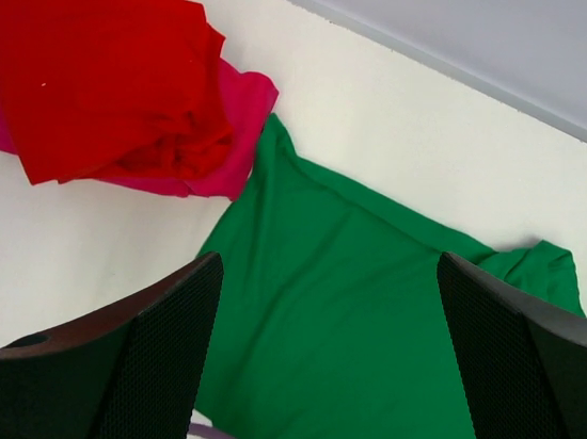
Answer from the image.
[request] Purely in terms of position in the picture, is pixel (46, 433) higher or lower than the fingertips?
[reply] Lower.
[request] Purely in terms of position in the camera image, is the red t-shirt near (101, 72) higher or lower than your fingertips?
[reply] Higher.
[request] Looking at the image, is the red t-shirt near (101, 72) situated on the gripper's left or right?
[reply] Left.
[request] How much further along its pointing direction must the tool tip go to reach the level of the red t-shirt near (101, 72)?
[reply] 26.5cm.
